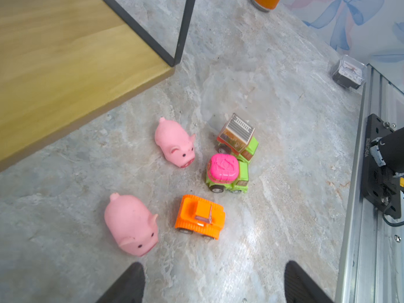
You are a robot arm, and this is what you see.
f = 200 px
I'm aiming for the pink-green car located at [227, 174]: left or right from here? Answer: Right
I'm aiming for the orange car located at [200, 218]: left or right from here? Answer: Left
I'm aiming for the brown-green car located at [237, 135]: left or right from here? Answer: Right
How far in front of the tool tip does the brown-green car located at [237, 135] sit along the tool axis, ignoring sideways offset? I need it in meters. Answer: 0.131 m
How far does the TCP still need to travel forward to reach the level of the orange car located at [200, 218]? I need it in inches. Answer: 2.5 in
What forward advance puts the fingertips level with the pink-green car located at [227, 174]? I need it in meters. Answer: 0.099 m
